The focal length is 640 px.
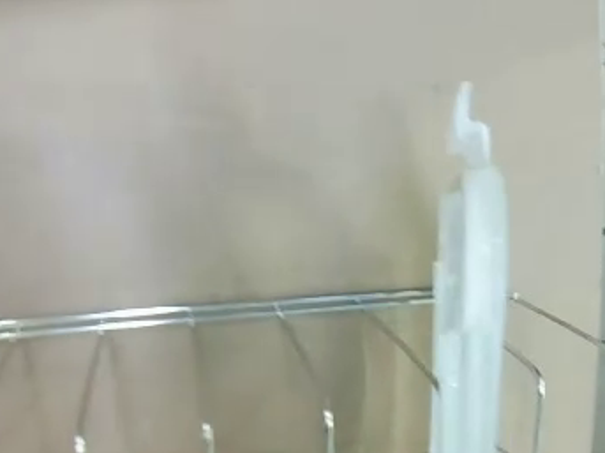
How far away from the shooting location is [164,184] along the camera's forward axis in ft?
0.863

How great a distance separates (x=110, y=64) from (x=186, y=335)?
0.118m

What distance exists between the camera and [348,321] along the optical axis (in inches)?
11.14

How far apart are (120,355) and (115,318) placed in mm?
16

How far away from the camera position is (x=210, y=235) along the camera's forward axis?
0.268 meters

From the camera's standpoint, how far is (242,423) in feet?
0.904

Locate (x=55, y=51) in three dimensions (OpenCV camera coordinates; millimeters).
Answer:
(-104, -74, 250)

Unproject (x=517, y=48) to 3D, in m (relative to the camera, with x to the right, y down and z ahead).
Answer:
(0.101, -0.089, 0.291)

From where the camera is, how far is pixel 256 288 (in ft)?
0.899

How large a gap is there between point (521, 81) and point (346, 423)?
0.184m

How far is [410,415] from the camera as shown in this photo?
0.292 meters

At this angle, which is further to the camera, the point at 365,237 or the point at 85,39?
the point at 365,237

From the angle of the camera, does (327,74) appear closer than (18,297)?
No

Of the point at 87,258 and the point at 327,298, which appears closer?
the point at 87,258

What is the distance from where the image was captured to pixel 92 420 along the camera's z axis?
262mm

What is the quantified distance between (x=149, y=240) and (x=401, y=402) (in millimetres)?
138

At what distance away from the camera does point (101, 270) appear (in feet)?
0.853

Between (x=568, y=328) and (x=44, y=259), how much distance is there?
0.834 feet

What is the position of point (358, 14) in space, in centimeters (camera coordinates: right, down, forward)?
(2.3, -9.4, 27.4)

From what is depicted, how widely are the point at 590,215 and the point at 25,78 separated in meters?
0.275

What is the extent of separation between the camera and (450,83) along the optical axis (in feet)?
0.935
